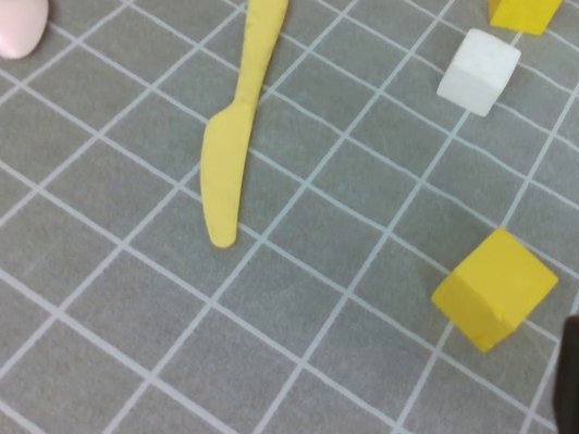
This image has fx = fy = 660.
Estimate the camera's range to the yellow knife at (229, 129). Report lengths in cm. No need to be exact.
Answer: 34 centimetres
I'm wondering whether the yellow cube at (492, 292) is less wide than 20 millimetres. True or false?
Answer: False
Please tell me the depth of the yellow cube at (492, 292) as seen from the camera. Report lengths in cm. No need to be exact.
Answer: 28 centimetres
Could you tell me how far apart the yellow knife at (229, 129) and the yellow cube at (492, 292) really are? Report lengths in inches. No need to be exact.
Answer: 6 inches
